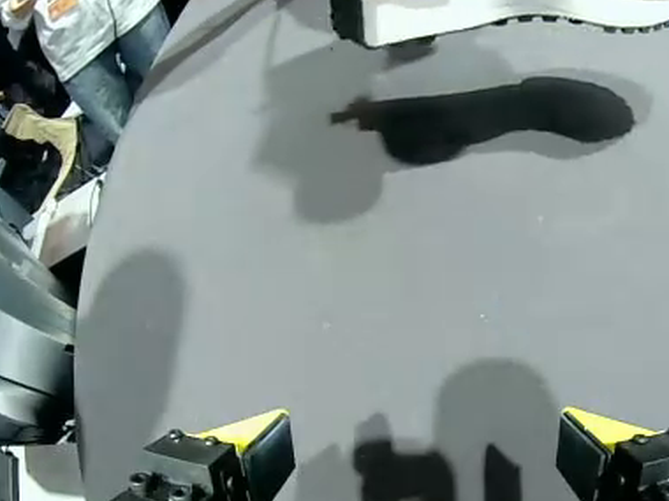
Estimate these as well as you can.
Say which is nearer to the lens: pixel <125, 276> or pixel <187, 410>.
pixel <187, 410>
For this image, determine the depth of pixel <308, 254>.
about 10.6 inches
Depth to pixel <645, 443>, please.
about 2.0 inches
